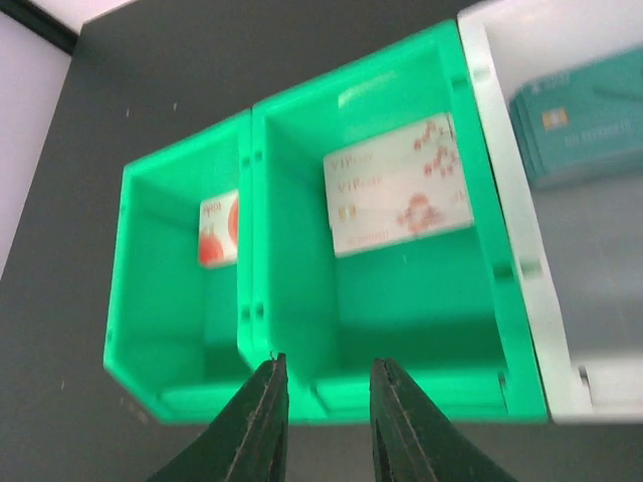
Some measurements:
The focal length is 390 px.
> gap between jaw tips and the white tray at pixel (516, 40)? Tell me briefly.
The fingertips are 18.4 cm from the white tray at pixel (516, 40).
